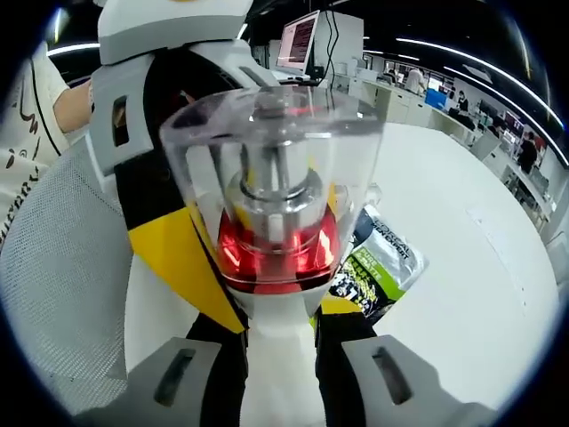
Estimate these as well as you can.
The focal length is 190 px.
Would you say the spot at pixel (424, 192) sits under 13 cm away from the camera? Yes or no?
no

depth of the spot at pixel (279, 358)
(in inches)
around 4.8 in

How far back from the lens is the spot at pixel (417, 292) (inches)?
around 6.0 in

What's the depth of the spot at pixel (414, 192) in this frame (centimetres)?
around 27.4 cm

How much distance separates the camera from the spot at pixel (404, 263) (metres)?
around 0.179 m

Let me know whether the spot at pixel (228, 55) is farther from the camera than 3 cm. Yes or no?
yes

